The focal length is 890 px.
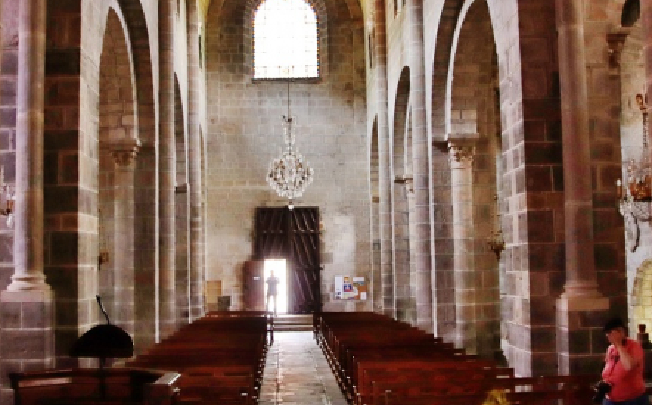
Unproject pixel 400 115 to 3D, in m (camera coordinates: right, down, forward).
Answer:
(1.72, -2.02, 20.55)

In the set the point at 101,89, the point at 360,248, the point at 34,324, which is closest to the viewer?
the point at 34,324

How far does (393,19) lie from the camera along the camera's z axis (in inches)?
822

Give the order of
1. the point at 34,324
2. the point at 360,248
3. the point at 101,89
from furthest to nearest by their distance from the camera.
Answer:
the point at 360,248, the point at 101,89, the point at 34,324

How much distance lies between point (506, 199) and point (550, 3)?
260 cm

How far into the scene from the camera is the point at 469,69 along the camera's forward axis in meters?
14.9

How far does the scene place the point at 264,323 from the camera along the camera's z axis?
711 inches

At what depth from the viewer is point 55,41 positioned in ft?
33.1

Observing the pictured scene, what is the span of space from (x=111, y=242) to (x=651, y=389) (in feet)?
29.4

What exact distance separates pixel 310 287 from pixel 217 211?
3607 millimetres

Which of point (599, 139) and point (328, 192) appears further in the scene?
point (328, 192)

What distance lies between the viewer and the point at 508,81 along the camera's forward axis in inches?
435

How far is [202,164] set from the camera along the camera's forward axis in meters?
25.6

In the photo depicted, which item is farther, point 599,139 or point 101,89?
point 101,89

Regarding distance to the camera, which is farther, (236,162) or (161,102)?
(236,162)

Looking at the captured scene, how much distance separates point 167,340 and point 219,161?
14.1 m

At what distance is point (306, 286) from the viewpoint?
2649 cm

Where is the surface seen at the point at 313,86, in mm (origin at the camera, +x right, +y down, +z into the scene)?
(-386, -3569, 27091)

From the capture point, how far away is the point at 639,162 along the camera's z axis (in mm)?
15892

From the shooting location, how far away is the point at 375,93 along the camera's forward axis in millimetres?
22931

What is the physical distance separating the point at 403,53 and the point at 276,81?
858cm

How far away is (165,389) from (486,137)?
10.7 m

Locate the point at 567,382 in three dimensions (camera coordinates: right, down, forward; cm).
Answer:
(208, 155, 774)
